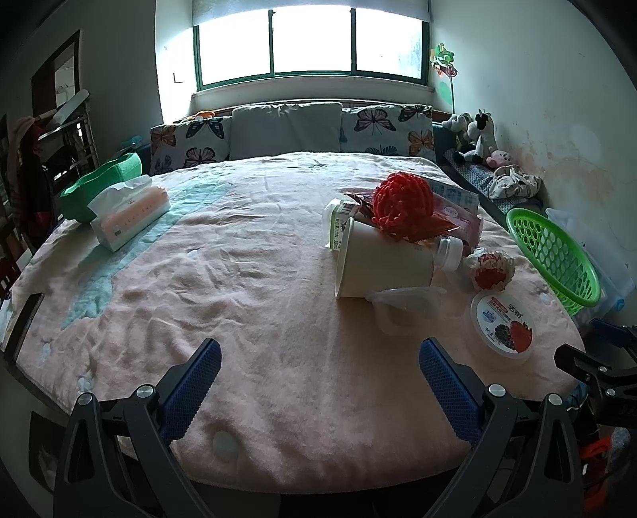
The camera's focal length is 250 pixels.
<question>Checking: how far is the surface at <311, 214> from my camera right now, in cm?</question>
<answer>The camera is 36.4 centimetres from the surface at <311, 214>.</answer>
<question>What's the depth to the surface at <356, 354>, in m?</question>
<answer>Depth: 0.194 metres.</answer>
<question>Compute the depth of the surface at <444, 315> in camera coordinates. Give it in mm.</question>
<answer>It's about 219 millimetres away.</answer>
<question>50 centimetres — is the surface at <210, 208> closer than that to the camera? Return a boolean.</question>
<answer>True</answer>
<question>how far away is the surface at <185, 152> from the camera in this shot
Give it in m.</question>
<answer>1.054 metres.</answer>
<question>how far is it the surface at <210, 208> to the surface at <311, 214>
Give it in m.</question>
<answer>About 0.192 metres apart.</answer>
